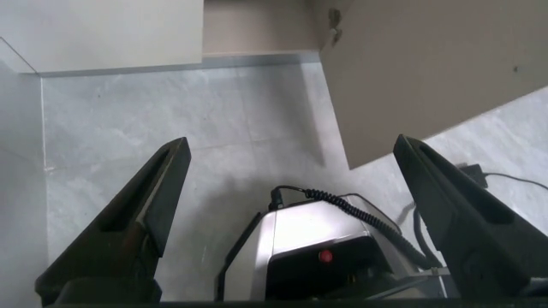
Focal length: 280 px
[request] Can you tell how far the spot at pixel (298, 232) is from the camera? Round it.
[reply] The spot at pixel (298, 232) sits about 60 cm away.
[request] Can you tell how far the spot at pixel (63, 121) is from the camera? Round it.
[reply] The spot at pixel (63, 121) sits about 78 cm away.
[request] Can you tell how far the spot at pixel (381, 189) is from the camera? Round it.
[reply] The spot at pixel (381, 189) sits about 99 cm away.
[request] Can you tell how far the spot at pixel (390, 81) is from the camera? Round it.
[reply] The spot at pixel (390, 81) sits about 67 cm away.
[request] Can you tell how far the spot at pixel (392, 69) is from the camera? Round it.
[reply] The spot at pixel (392, 69) sits about 66 cm away.
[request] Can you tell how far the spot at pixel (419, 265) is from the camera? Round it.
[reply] The spot at pixel (419, 265) sits about 65 cm away.
